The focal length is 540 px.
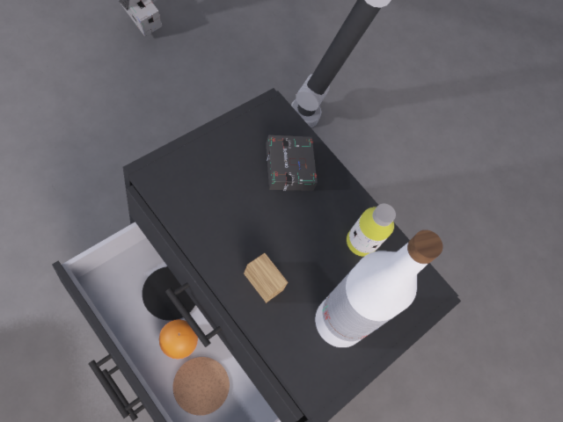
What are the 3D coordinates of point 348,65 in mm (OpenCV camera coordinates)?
(207, -449, 1661)

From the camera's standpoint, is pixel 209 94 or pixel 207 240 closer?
pixel 207 240

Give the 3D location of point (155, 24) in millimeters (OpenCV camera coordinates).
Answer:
(-354, -524, 1511)

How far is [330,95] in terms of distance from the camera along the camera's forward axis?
159.5 centimetres

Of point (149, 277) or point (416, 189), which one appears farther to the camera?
point (416, 189)

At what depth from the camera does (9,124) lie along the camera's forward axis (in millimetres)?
1354

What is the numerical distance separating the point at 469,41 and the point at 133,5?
109.1 centimetres

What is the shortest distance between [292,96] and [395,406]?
0.880 meters

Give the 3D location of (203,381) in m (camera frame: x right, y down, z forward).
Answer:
(-0.135, 0.296, 0.932)

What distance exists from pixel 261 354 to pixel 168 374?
254 millimetres

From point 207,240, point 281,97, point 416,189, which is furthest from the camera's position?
point 416,189

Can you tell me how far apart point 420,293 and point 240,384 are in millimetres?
355

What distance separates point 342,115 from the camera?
5.152 feet

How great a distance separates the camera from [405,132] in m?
1.588

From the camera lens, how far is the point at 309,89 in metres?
1.406

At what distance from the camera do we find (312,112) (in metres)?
1.488

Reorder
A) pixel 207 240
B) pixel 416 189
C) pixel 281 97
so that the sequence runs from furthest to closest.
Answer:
1. pixel 416 189
2. pixel 281 97
3. pixel 207 240

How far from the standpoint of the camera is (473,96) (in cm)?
170.5

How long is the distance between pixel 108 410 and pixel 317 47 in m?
1.172

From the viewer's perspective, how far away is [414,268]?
54.9 centimetres

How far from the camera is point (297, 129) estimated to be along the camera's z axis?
3.050 ft

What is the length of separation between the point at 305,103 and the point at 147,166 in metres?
0.690
